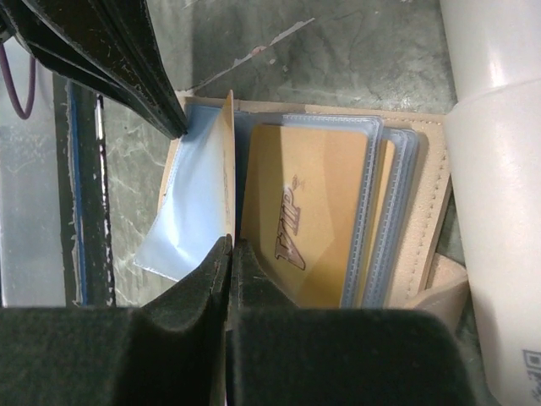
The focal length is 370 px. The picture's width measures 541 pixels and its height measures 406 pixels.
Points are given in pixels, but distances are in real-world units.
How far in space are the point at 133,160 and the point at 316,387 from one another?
10.17 inches

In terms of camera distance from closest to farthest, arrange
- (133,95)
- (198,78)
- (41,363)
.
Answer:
1. (41,363)
2. (133,95)
3. (198,78)

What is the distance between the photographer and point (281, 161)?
14.0 centimetres

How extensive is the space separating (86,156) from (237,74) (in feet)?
0.703

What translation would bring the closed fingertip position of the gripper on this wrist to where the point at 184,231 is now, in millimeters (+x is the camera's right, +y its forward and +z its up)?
(-30, 44, 3)

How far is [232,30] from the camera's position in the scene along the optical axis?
0.182 meters

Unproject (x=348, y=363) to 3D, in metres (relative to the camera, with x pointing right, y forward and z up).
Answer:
(0.006, 0.031, -0.013)

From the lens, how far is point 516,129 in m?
0.075

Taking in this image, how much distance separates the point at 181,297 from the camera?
0.085 meters

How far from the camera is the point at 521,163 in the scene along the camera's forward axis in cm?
7.4

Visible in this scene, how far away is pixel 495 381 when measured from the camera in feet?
0.266

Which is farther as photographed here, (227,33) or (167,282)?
(167,282)

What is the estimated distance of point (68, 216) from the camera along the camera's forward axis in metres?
0.356

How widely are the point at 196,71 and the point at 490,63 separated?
0.158 metres

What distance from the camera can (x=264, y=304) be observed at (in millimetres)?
82

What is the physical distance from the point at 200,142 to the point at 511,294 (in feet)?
0.491

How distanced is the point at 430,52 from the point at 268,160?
0.065m

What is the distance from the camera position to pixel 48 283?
0.422m

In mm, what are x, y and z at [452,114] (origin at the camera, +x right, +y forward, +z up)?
(42, 88, 21)

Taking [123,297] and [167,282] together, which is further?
[123,297]

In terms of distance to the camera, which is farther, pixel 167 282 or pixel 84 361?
pixel 167 282

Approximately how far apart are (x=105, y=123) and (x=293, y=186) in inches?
8.95

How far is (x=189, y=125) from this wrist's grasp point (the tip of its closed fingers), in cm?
8.2

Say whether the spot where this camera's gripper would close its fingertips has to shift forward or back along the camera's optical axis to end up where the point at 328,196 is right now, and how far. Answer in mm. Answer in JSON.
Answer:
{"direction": "back", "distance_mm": 23}

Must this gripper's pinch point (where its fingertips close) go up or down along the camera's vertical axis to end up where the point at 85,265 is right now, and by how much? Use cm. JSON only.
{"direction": "down", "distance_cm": 4.1}

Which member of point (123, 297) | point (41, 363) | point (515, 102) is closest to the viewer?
point (41, 363)

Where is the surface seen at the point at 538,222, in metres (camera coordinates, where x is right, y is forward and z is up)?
(0.051, 0.072, -0.004)
